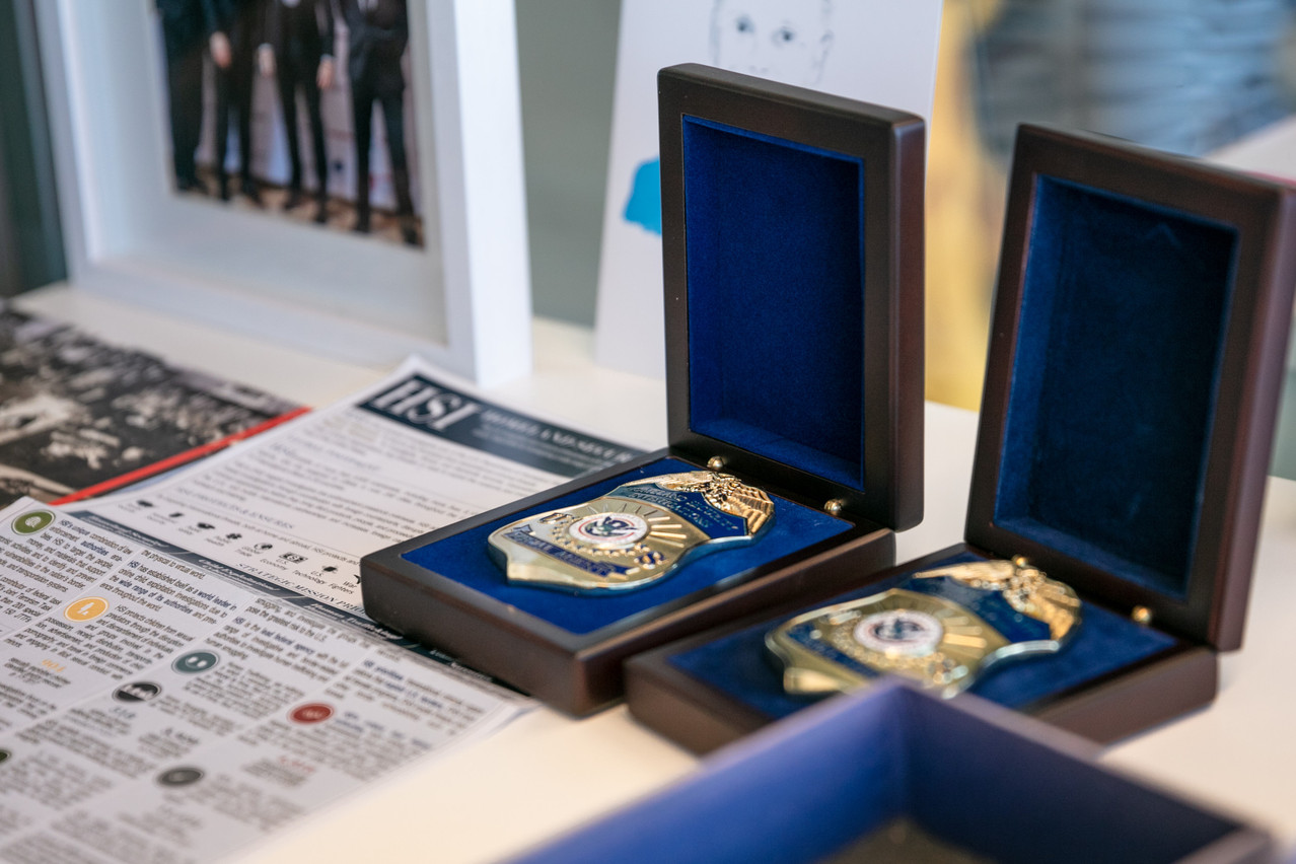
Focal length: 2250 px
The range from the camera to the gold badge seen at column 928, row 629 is 48 cm.
